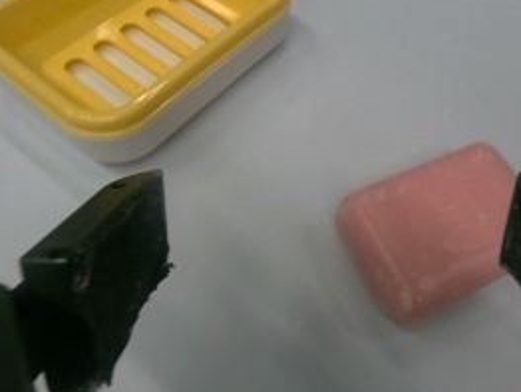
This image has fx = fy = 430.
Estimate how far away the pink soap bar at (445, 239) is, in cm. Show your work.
True span ≈ 5.2 cm
Opposite edges: (410, 169), (470, 290)
Span in the image = √((470 − 410)² + (290 − 169)²) = 135 px
Depth = focal length × true span ÷ span in the image = 430 × 5.2 ÷ 135 = 16.6 cm
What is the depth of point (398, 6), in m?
0.272
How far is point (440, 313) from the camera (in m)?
0.177
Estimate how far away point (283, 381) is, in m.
0.159
